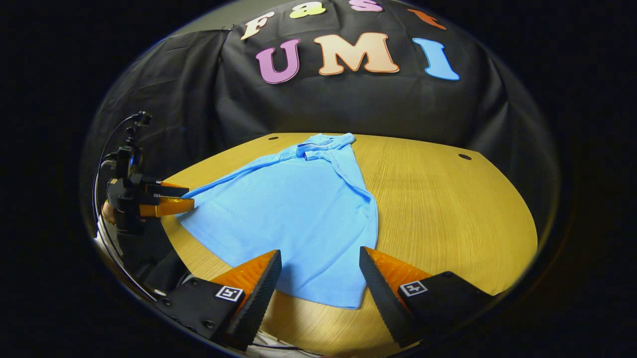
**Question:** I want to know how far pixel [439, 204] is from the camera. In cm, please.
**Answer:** Roughly 22.6 centimeters.

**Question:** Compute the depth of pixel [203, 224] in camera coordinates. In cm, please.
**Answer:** Roughly 21.8 centimeters.

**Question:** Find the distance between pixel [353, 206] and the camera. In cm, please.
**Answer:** Roughly 24.9 centimeters.

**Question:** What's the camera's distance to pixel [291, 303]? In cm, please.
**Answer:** Roughly 11.2 centimeters.

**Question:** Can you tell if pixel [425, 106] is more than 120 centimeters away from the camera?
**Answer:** No.

